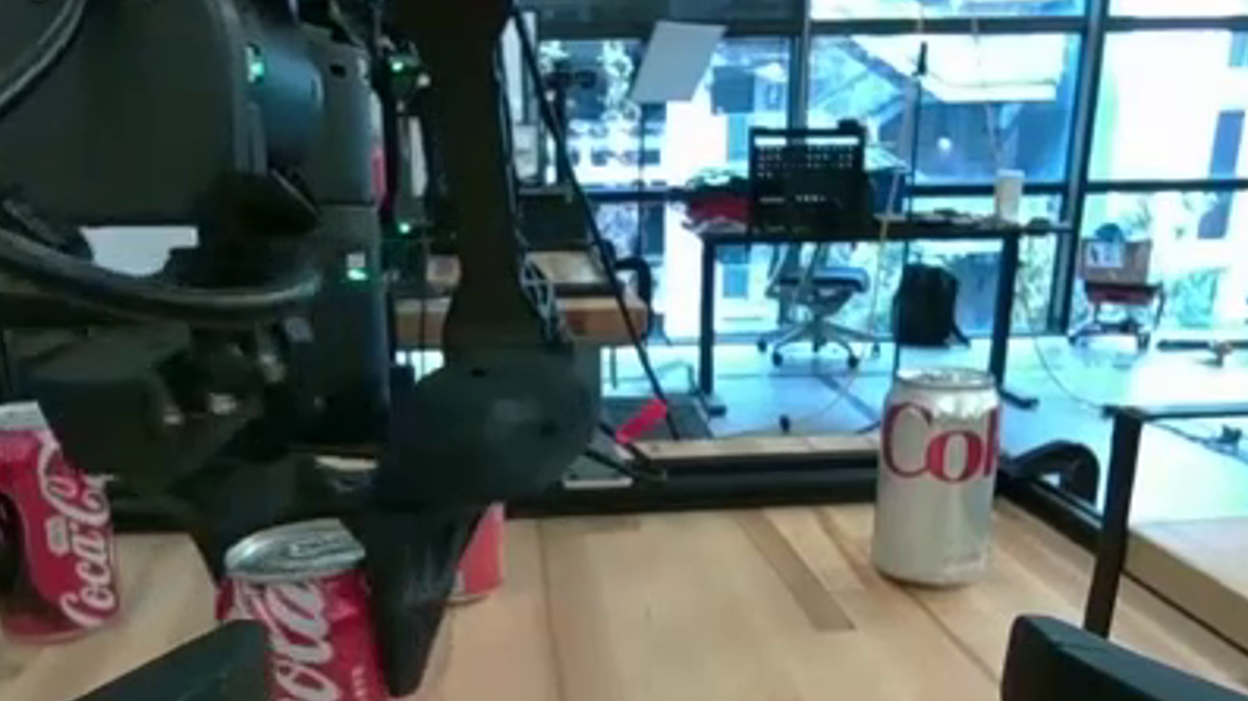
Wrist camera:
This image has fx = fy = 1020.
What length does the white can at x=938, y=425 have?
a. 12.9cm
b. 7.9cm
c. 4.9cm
a
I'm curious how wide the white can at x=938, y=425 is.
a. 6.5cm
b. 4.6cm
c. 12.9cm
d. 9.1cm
a
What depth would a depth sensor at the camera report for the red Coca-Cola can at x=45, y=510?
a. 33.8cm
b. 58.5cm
b
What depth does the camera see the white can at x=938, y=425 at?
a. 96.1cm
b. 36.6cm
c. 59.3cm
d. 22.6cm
c
